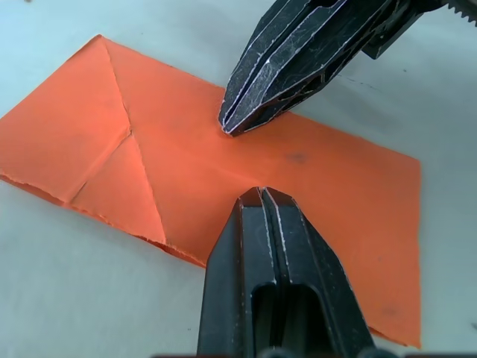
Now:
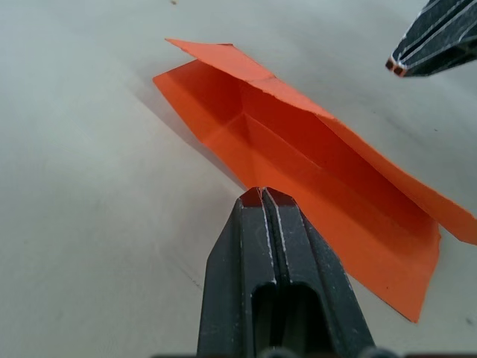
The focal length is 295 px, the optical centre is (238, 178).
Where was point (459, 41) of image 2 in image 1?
moved
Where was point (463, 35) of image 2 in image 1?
moved
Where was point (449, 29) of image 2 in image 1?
moved
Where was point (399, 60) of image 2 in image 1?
moved
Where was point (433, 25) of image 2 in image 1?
moved
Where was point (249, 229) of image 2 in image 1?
on the gripper
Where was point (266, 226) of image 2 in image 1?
on the gripper
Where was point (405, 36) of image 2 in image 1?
moved
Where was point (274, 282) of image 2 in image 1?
on the gripper
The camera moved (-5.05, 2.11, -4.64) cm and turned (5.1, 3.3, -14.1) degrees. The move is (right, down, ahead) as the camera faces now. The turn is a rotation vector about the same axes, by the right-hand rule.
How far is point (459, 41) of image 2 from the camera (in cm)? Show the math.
Match in image 1: it moved, so can't triangulate
Estimated depth ≈ 9.9 cm
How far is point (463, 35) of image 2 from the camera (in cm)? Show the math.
Match in image 1: it moved, so can't triangulate
Estimated depth ≈ 9.9 cm
